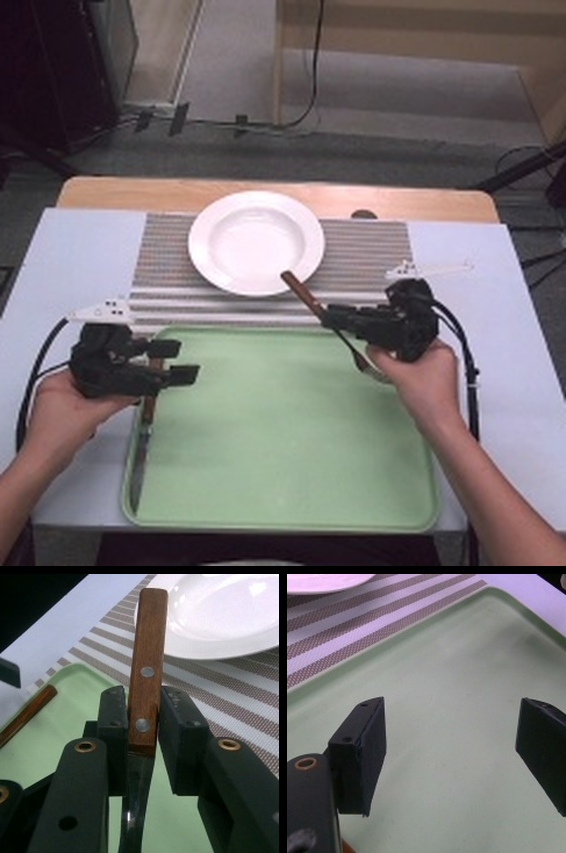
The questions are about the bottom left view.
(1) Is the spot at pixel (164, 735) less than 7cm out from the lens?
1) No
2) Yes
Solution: 1
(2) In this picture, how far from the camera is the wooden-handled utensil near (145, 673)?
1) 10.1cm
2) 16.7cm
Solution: 1
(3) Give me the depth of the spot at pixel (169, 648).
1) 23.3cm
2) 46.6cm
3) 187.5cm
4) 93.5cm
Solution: 1
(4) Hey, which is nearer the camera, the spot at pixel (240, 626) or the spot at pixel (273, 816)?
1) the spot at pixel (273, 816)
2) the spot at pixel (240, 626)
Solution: 1
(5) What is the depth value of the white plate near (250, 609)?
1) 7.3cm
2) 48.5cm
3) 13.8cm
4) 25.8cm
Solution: 4
